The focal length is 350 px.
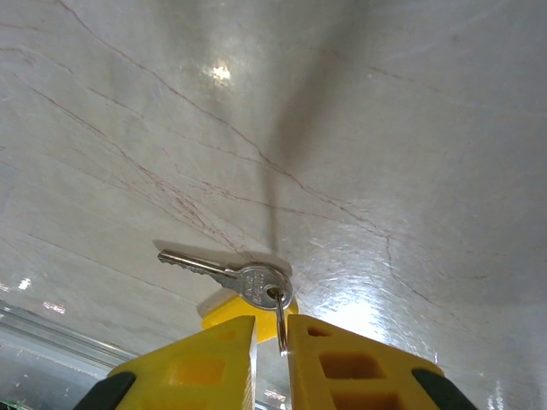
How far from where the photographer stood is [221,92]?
6.3 cm

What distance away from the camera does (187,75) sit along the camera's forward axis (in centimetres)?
6.2

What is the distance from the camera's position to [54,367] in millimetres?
274

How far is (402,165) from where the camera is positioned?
0.07 meters

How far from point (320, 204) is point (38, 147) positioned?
0.07 metres

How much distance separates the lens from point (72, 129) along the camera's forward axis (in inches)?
3.12

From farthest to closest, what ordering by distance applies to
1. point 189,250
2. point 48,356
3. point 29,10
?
point 48,356
point 189,250
point 29,10

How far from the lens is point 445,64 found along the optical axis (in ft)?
0.17

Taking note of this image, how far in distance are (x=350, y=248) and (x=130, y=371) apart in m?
0.05

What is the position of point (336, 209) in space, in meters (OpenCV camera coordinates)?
(0.014, 0.001, 0.077)

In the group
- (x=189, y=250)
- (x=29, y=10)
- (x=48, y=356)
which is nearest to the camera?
(x=29, y=10)

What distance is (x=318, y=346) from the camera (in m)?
0.07

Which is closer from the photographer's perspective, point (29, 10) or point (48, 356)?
point (29, 10)

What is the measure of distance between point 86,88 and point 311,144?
4.7 cm

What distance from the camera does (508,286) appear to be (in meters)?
0.08

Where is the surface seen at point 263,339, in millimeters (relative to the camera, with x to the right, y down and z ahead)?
(-4, 48, 126)

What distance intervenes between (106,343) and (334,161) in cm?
18.8

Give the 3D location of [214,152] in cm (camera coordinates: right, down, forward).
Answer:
(-1.2, -1.1, 7.4)

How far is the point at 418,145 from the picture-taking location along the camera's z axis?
61mm

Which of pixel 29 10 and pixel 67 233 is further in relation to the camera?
pixel 67 233

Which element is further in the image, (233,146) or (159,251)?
(159,251)

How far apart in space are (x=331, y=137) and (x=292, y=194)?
0.058 ft

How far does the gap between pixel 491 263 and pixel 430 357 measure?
2.05 inches
